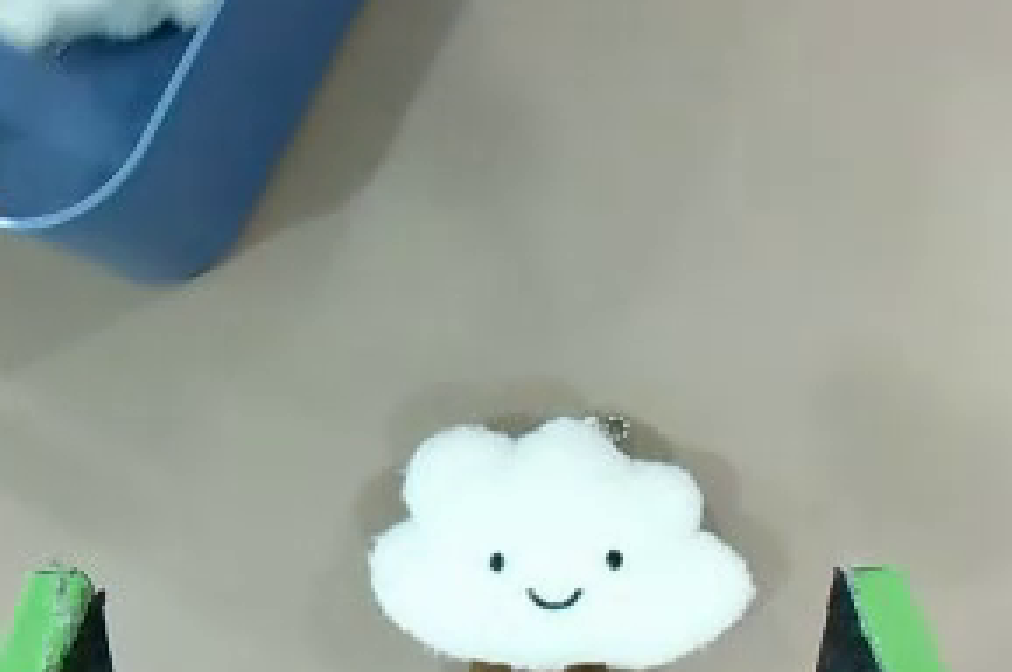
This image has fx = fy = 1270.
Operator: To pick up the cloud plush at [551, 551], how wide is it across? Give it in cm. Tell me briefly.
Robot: In reality, the cloud plush at [551, 551] is 6.8 cm wide.
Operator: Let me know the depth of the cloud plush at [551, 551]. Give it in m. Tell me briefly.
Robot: The depth of the cloud plush at [551, 551] is 0.332 m.
